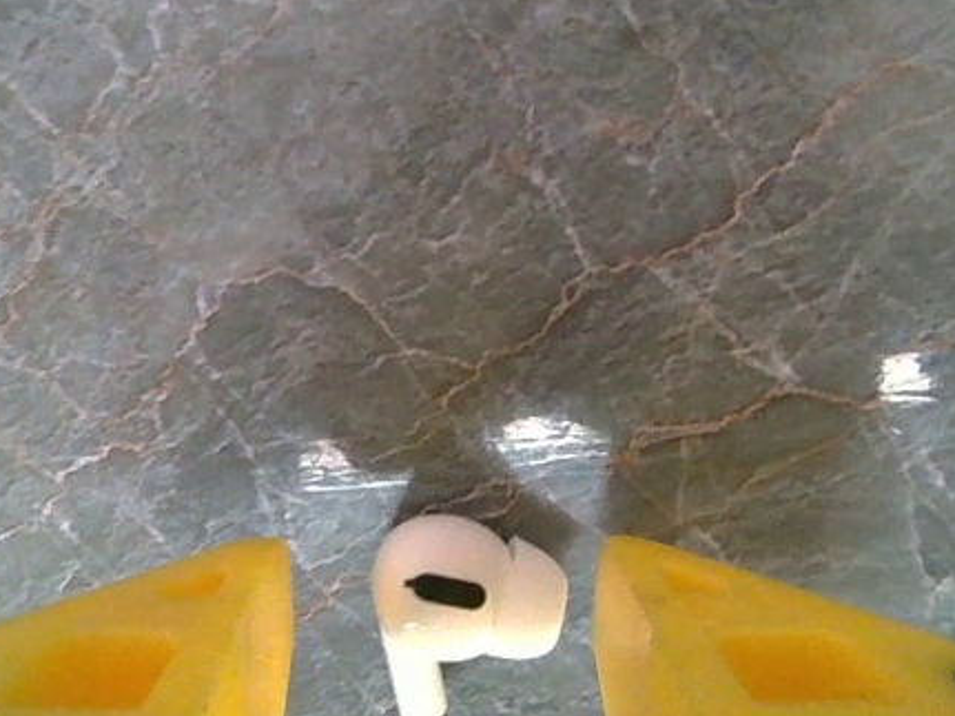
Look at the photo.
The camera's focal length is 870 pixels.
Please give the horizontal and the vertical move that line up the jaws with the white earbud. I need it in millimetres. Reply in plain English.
The move is 2 millimeters to the right and 3 millimeters down.
